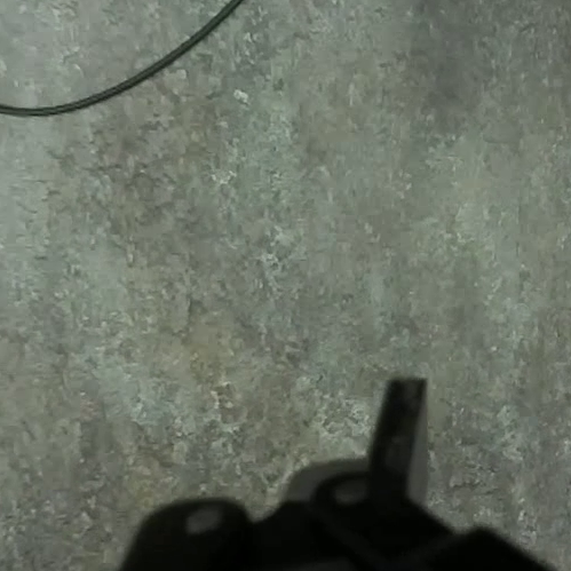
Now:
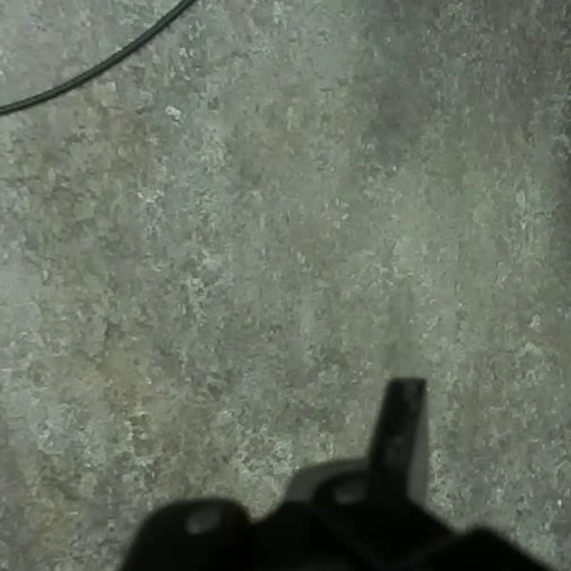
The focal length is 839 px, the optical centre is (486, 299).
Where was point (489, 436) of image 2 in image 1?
[555, 391]
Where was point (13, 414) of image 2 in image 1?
[107, 390]
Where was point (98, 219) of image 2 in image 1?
[176, 202]
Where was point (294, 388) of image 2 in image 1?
[368, 353]
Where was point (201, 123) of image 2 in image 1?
[268, 104]
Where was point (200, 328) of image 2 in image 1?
[277, 301]
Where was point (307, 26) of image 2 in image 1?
[364, 4]
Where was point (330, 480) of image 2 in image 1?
on the gripper
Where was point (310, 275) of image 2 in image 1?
[378, 244]
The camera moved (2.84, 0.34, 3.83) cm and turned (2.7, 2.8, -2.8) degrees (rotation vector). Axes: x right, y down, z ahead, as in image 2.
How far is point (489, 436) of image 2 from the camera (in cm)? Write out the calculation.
In image 1: (555, 391)
Lens distortion: small
With the camera's turn undone = (555, 391) rotated by (-2.7, -2.8, 2.8) degrees = (509, 433)
Disparity in x = 509 − 489 = 20 px
Pixels from centre = 509 − 486 = 23 px
Depth = (focal length × move right − pixels from centre × move ahead) / disparity = (839 × 2.84 − 23 × 3.83) / 20 = (2382.76 − 88.09) / 20 = 2294.67 / 20 = 114.7 cm
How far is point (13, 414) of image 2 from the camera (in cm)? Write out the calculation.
In image 1: (107, 390)
Lens distortion: small
With the camera's turn undone = (107, 390) rotated by (-2.7, -2.8, 2.8) degrees = (49, 413)
Disparity in x = 49 − 13 = 36 px
Pixels from centre = 49 − 486 = -437 px
Depth = (focal length × move right − pixels from centre × move ahead) / disparity = (839 × 2.84 − (-437) × 3.83) / 36 = (2382.76 − (-1673.71)) / 36 = 4056.47 / 36 = 112.7 cm
